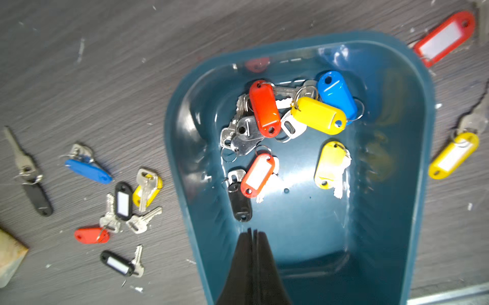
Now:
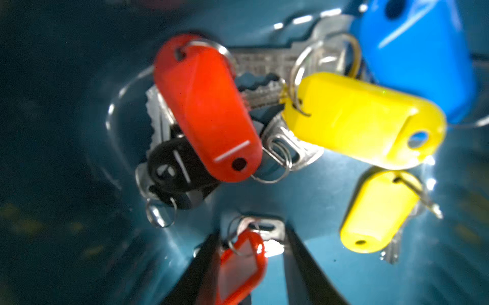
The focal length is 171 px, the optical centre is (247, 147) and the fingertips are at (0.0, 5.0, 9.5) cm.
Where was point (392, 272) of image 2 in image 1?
[339, 205]
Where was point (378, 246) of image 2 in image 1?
[332, 184]
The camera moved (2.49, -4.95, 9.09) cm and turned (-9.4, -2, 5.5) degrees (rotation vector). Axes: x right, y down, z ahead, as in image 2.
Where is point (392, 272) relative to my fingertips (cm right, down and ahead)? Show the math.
Match in image 1: (339, 205)
Lens distortion: small
Without the rotation = (339, 205) rotated by (9.4, 2, -5.5) degrees = (347, 167)
Disparity in y = 167 - 272 = -105 px
Pixels from centre = 167 - 147 = 20 px
Depth = (focal length * move down - pixels from centre * move ahead) / disparity = (171 * (-4.95) - 20 * 9.09) / (-105) = (-846.45 - 181.8) / (-105) = -1028.25 / (-105) = 9.8 cm
Right of the camera: about 8.3 cm
Down from the camera: about 6.8 cm
Offset = (right, down, depth) - fingertips = (8.3, 6.8, 9.8) - (0.0, 5.0, 9.5) = (8.3, 1.8, 0.3) cm
Between the fingers? no
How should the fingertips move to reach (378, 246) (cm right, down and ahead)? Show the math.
Match in image 1: (332, 184)
Lens distortion: small
Without the rotation = (332, 184) rotated by (9.4, 2, -5.5) degrees = (340, 147)
Disparity in y = 147 - 246 = -99 px
Pixels from centre = 147 - 147 = 0 px
Depth = (focal length * move down - pixels from centre * move ahead) / disparity = (171 * (-4.95) - 0 * 9.09) / (-99) = (-846.45 - 0) / (-99) = -846.45 / (-99) = 8.6 cm
Right of the camera: about 6.5 cm
Down from the camera: about 4.7 cm
Offset = (right, down, depth) - fingertips = (6.5, 4.7, 8.6) - (0.0, 5.0, 9.5) = (6.5, -0.3, -0.9) cm
Between the fingers? no
